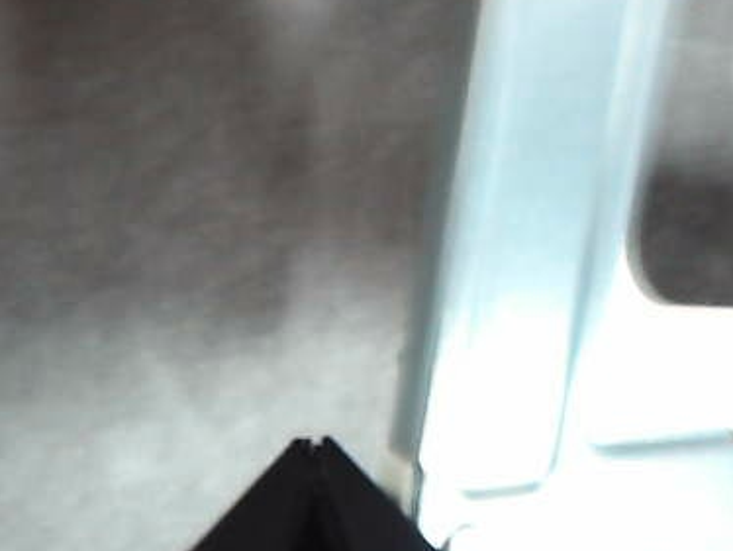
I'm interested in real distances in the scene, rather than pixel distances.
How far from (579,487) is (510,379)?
0.02 metres

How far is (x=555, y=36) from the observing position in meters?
0.14

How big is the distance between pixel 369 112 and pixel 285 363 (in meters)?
0.05

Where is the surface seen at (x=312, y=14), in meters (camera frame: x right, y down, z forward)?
(-0.009, -0.044, 0.150)

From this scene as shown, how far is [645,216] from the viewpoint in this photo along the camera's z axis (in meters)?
0.20

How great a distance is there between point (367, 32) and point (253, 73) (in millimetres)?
23

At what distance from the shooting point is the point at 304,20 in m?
0.15

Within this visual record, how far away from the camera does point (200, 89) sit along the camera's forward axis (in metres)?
0.14

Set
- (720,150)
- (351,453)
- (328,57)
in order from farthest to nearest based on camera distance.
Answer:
1. (720,150)
2. (351,453)
3. (328,57)

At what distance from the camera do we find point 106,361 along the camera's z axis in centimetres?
14.5

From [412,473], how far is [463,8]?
0.09 metres

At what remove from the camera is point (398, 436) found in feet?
0.47

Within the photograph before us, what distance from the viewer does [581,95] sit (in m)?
0.14

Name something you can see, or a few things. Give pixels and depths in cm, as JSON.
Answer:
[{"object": "oven", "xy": [592, 406], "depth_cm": 14.4}]

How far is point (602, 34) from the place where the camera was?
14.5 centimetres

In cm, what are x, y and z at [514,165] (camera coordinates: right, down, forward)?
(2.2, -1.7, 13.6)

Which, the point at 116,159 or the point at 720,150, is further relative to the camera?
the point at 720,150

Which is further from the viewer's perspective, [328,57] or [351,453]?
[351,453]
